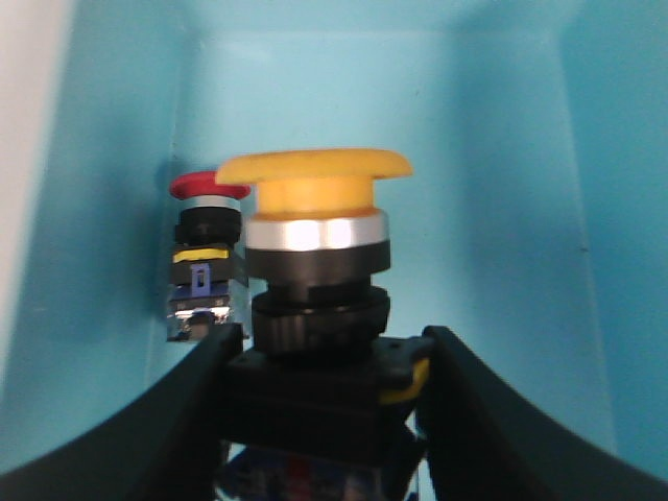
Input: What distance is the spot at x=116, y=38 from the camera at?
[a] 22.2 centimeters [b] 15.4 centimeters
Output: a
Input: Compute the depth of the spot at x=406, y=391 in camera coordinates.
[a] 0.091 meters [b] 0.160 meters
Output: a
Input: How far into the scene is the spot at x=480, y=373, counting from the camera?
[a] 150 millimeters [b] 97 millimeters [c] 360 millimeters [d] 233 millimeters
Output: b
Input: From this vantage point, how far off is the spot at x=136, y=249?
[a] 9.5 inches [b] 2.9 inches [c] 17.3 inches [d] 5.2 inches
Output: a
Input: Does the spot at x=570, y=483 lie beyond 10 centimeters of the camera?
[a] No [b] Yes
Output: a
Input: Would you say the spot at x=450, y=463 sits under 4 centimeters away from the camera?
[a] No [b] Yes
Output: a
